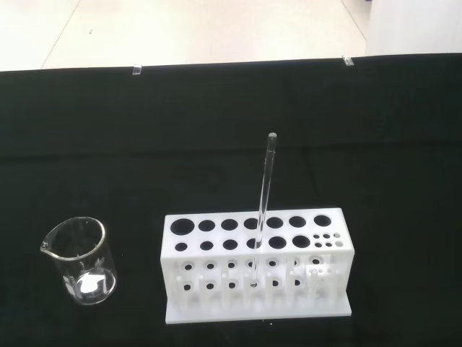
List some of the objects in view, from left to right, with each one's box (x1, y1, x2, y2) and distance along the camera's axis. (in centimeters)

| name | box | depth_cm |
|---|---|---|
| glass beaker | [40, 217, 117, 305] | 56.7 |
| white test tube rack | [161, 208, 354, 324] | 53.1 |
| glass stirring rod | [250, 132, 276, 288] | 43.4 |

